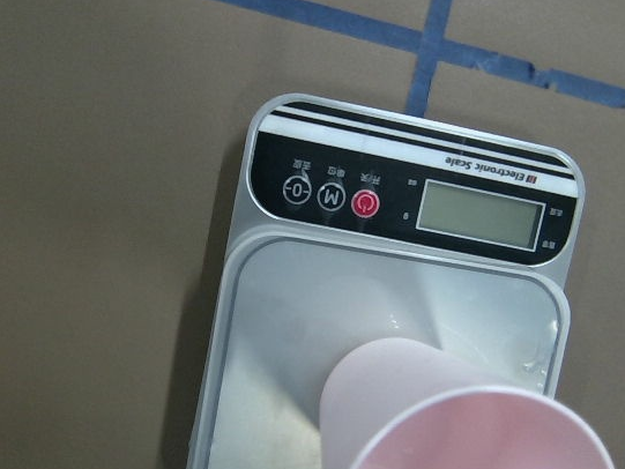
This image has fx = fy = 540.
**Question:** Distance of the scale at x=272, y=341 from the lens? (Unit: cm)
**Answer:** 22

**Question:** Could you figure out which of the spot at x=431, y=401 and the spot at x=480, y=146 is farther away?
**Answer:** spot at x=480, y=146

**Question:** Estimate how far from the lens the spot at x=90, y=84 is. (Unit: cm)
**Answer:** 23

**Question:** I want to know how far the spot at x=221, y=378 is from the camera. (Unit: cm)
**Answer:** 22

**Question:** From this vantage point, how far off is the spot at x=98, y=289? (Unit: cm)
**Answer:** 23

